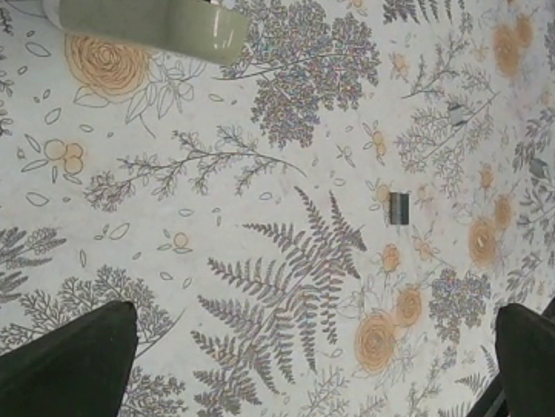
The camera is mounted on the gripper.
Q1. does the small dark staple strip @ column 398, row 208 sit further than 200 millimetres away from the lens
(Y/N)
A1. Y

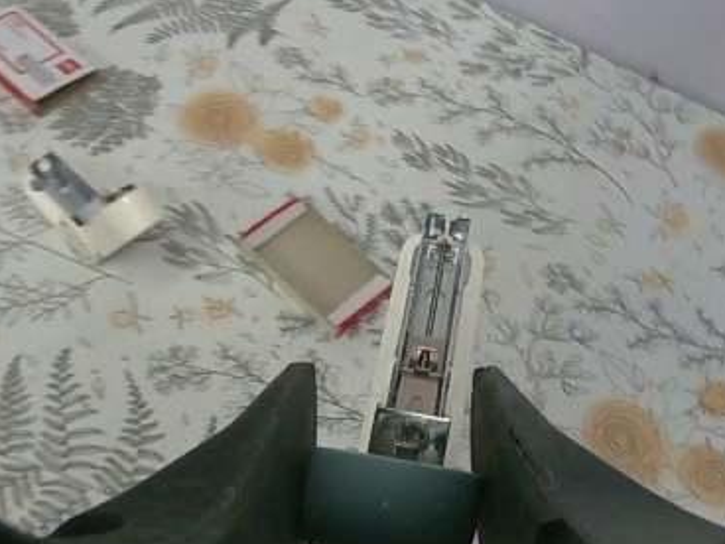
Q2. does the stapler @ column 420, row 326 sit further than 100 millimetres away from the lens
(Y/N)
A2. Y

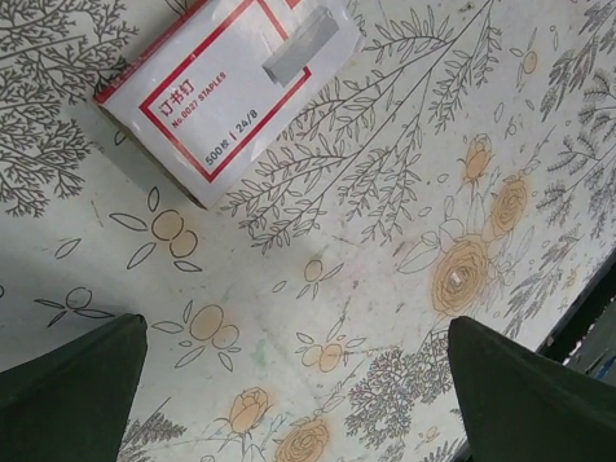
Q3. does point column 400, row 278 sit further than 400 millimetres away from the lens
(Y/N)
A3. N

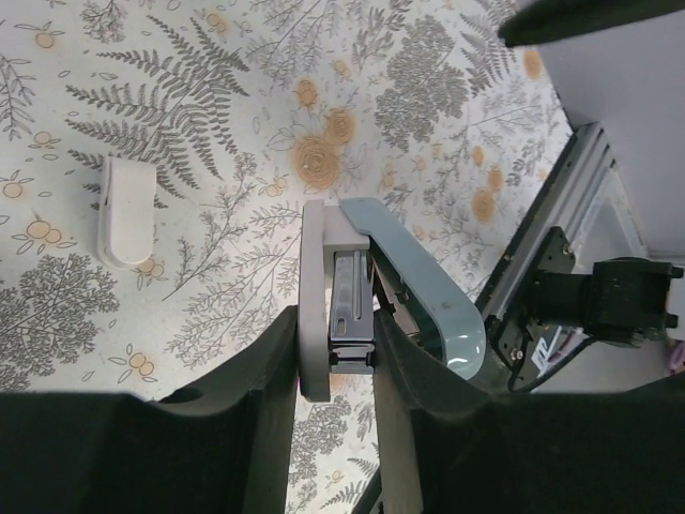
Q4. does the stapler @ column 420, row 287 sit further than 300 millimetres away from the lens
(Y/N)
A4. N

